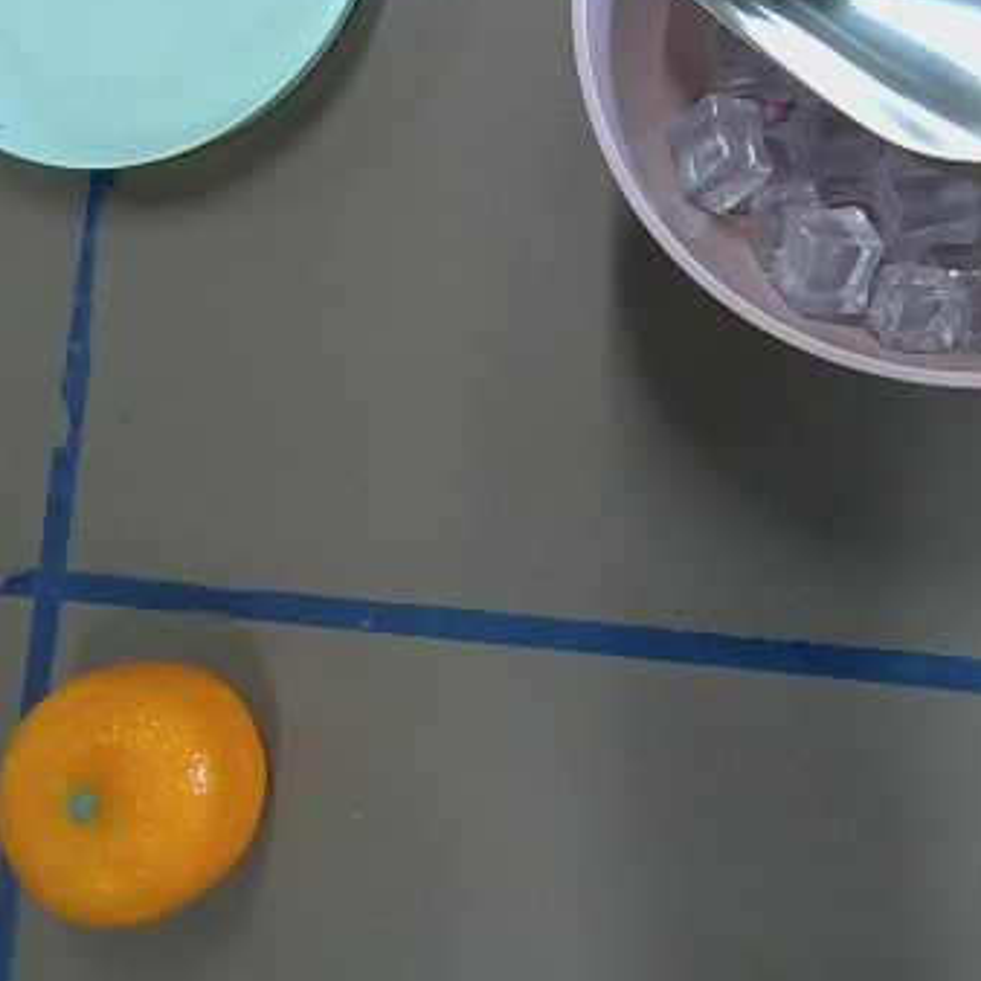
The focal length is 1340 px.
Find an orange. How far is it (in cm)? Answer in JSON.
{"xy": [134, 767], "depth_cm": 38.3}
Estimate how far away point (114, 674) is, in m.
0.405
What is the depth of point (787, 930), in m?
0.394
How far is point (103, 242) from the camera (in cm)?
46.4
